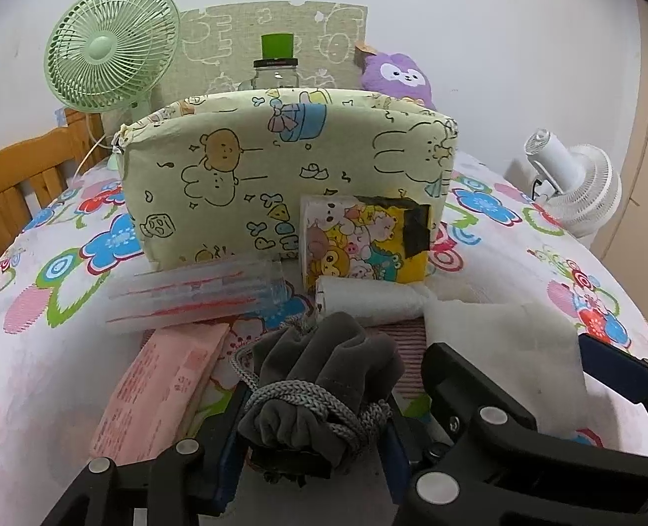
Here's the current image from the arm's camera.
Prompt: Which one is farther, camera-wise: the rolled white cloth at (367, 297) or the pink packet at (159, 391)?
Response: rolled white cloth

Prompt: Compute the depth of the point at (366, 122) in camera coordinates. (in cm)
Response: 14.8

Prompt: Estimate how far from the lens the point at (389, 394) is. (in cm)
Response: 9.5

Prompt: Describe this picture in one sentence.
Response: A gripper holds a grey drawstring pouch above a table with a flowery cloth, where a cartoon-print fabric bin, some packets, white cloths and two fans can be seen.

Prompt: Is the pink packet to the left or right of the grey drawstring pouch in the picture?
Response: Left

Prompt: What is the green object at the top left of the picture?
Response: A fan

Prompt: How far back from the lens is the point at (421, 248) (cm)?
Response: 17.1

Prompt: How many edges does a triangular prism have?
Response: A triangular prism has nine edges.

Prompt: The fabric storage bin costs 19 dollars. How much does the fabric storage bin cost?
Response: 19 dollars

